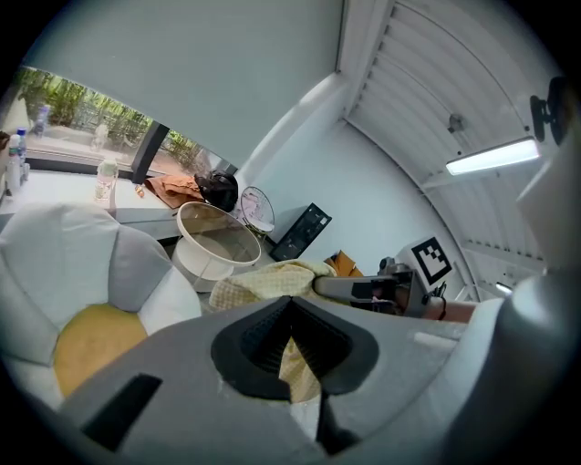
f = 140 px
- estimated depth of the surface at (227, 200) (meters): 1.18
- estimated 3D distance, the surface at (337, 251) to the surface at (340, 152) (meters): 1.80
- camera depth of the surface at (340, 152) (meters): 2.22
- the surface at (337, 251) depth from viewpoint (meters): 2.41
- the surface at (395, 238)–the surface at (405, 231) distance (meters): 0.27
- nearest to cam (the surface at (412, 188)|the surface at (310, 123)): surface at (310, 123)
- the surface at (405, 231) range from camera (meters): 2.21
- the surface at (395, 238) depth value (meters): 2.25
